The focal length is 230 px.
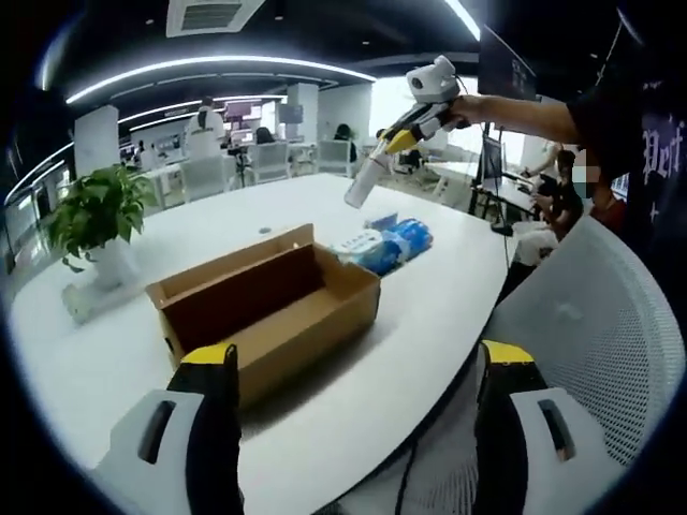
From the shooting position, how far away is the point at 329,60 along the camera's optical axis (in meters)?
3.936

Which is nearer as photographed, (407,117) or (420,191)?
(407,117)

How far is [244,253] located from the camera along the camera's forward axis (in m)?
0.458

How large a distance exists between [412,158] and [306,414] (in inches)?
199.46

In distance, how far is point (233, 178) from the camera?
2049 millimetres

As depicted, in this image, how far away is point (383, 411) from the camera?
226 millimetres

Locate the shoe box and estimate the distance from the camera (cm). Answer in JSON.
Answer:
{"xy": [265, 311], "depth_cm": 35.8}

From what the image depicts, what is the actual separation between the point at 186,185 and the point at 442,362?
2.324 meters

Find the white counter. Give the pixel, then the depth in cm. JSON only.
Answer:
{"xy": [429, 311], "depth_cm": 38.6}

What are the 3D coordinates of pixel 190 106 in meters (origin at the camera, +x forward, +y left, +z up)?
(4.034, 4.415, 3.832)

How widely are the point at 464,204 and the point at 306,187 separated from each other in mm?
2402

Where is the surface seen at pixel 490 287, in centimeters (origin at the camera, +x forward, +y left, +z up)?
(44.7, -31.0, -8.8)

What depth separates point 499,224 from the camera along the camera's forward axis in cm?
73.8

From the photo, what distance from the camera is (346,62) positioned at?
13.394 ft

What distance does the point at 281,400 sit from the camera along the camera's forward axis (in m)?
0.229

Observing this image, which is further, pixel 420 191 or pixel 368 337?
pixel 420 191

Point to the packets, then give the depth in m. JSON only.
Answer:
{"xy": [383, 243], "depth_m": 0.475}

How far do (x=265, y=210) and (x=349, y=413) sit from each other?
28.59 inches

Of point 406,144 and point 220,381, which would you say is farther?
point 406,144

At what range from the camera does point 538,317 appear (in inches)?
8.38
